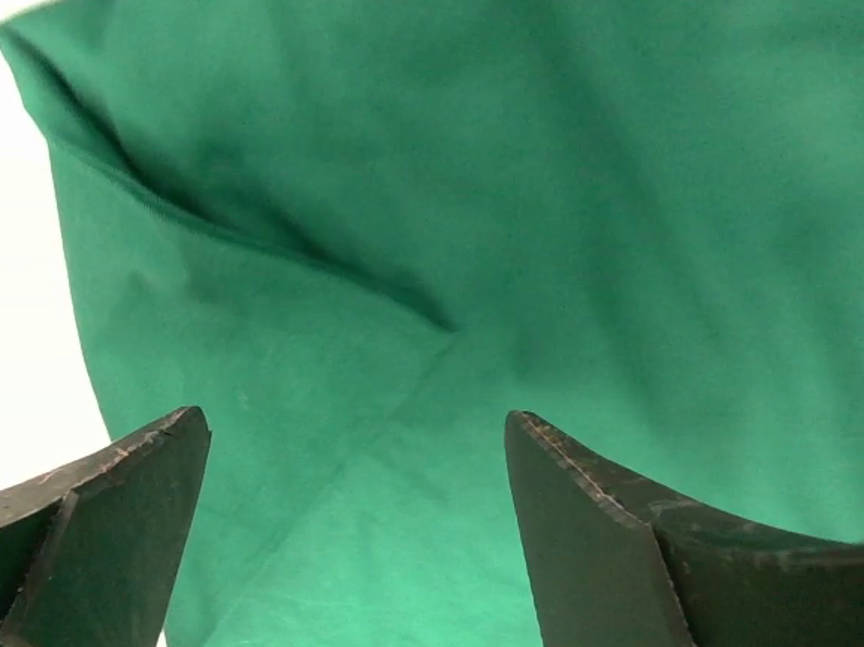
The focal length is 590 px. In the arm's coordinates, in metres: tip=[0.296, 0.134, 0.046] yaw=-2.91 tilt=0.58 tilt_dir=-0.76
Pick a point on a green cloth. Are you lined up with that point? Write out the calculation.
Green cloth: at (371, 224)
Going straight down, the gripper lands at: (395, 371)
Error right in the picture ≈ -0.007 m
Error up in the picture ≈ 0.045 m
Picture right, in the arm's axes = (cos(yaw), sin(yaw)) = (cos(-2.91), sin(-2.91)) = (-0.973, -0.230)
Picture up, in the arm's axes = (-sin(yaw), cos(yaw)) = (0.230, -0.973)
Move = error right × picture right + error up × picture up = -0.007 × (-0.973, -0.230) + 0.045 × (0.230, -0.973) = (0.017, -0.042) m
New position = tip + move = (0.296, 0.134) + (0.017, -0.042) = (0.313, 0.092) m
Length of the move = √(0.017² + (-0.042)²) = 0.045 m
Lined up (within 0.02 m)? 0.045 ≥ 0.02, so no
